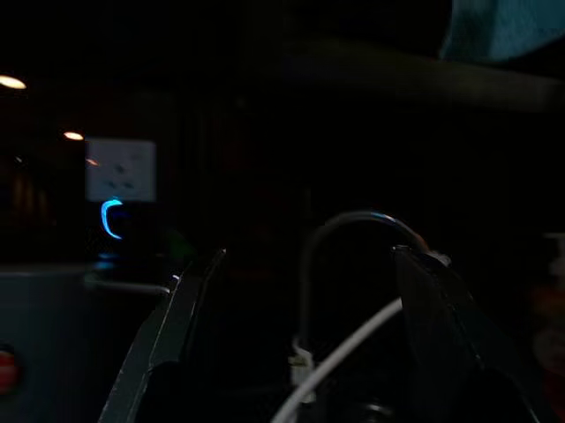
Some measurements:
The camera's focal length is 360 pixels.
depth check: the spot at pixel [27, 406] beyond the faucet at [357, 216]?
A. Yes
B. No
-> B. No
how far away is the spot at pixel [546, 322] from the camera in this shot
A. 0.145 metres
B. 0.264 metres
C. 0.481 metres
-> C. 0.481 metres
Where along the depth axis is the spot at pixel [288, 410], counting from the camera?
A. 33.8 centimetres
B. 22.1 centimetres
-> A. 33.8 centimetres
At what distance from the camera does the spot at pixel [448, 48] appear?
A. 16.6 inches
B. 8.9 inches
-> B. 8.9 inches
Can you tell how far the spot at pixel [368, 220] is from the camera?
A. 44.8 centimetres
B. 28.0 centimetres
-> A. 44.8 centimetres
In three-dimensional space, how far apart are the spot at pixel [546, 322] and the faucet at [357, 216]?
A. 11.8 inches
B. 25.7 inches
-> A. 11.8 inches
